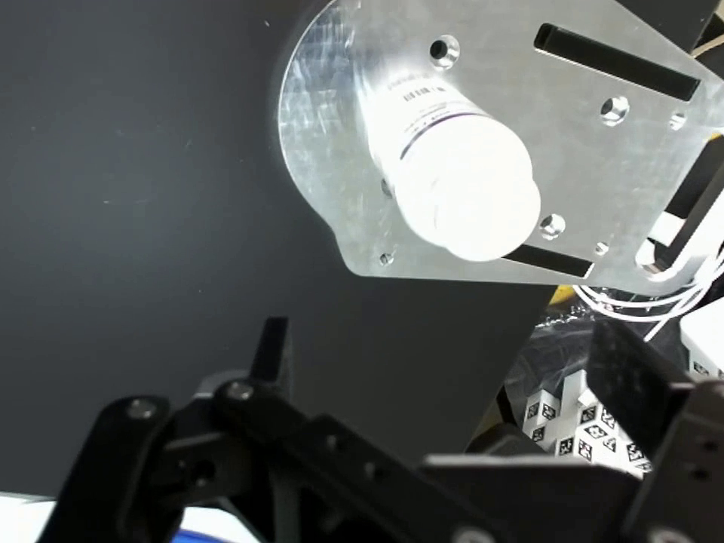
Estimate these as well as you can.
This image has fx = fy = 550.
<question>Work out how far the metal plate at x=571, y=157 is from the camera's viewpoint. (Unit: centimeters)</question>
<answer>Maybe 30.9 centimetres.</answer>
